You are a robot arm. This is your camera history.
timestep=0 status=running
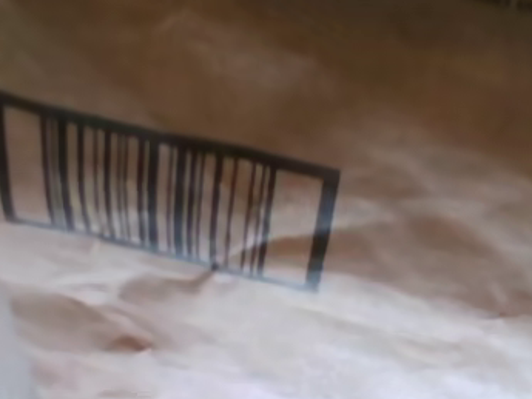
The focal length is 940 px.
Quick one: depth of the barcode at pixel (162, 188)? 201 mm
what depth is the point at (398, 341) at 223 mm
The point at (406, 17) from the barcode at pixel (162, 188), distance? 62 mm
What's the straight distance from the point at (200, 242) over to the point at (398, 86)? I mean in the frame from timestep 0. 59 mm
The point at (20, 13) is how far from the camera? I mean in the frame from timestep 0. 187 mm
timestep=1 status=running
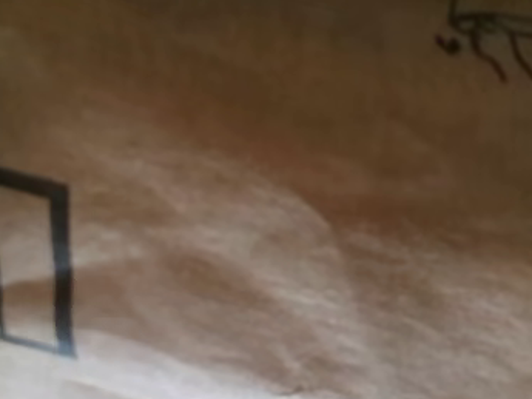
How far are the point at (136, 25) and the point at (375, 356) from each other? 60 mm
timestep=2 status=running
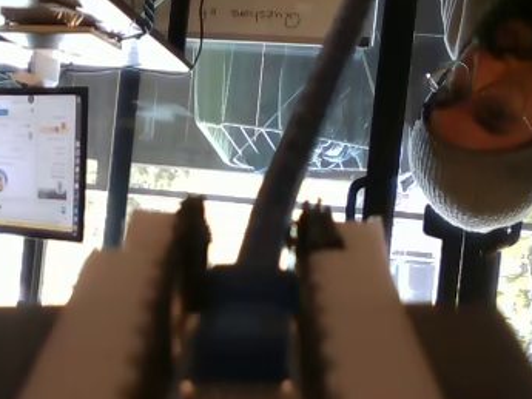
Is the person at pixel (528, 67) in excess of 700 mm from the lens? yes
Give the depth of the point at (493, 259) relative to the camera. 2384 mm
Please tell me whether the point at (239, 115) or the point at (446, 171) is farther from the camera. the point at (239, 115)
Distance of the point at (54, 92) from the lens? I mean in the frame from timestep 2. 2050 mm
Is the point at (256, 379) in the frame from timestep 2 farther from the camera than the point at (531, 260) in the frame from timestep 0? no
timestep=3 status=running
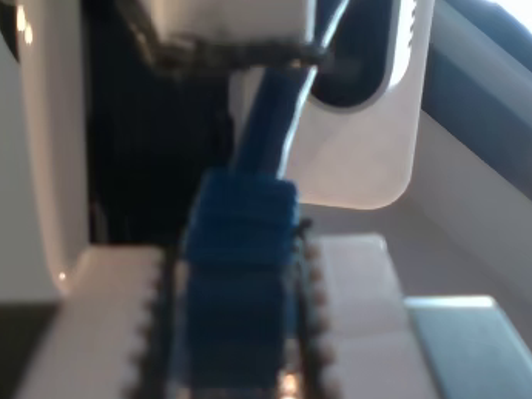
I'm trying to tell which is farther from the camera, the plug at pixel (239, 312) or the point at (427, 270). the point at (427, 270)
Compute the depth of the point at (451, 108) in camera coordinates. 2522 mm
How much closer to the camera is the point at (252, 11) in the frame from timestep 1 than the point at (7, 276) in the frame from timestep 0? 118 mm
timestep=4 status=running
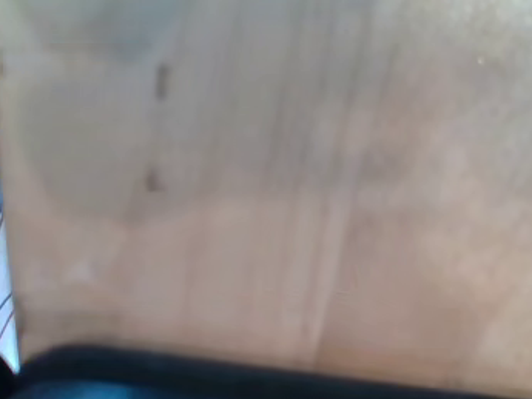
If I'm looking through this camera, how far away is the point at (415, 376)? 135 mm
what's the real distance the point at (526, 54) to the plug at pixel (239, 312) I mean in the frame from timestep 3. 2606 mm
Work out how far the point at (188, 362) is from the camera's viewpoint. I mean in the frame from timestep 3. 104 mm
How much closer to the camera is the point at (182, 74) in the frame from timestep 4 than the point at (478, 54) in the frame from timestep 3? 2426 mm
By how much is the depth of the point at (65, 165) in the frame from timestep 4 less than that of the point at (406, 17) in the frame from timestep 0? 64 mm
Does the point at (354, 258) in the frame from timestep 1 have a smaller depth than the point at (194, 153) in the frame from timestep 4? no
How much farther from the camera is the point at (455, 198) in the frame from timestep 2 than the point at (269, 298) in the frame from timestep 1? 1031 mm
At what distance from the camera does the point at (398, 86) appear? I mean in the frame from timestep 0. 179 mm
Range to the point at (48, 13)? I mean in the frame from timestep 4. 100 mm
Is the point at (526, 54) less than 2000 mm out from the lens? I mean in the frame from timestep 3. no
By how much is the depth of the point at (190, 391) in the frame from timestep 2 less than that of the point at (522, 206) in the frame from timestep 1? 27 mm
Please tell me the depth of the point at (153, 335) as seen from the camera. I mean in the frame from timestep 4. 132 mm
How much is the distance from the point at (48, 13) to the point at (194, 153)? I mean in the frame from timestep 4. 23 mm
